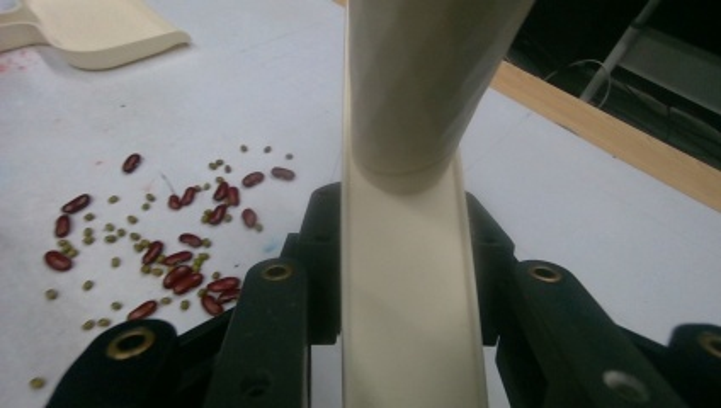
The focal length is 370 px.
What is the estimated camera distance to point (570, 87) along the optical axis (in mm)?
1525

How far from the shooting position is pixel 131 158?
0.825 feet

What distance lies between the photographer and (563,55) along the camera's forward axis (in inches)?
59.48

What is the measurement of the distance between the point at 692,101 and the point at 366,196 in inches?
64.91

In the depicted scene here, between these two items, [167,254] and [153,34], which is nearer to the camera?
[167,254]

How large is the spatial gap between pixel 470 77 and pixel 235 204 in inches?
7.95

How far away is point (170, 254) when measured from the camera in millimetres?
215

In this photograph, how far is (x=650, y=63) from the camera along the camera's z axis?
4.166 feet

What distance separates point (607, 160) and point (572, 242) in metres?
0.107

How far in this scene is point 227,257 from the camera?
218 mm

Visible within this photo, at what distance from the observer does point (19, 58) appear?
0.311 metres

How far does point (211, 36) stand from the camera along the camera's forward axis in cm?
36.5

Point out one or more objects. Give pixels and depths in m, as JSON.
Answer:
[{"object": "handle", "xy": [412, 255], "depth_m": 0.080}]

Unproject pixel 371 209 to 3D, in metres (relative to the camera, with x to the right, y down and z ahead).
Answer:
(0.003, 0.001, 0.086)

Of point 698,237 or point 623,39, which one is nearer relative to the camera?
point 698,237

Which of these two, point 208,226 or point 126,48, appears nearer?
point 208,226

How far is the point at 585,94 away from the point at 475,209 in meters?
1.627

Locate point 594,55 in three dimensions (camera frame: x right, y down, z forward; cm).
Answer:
(90.7, -57.8, 141.0)
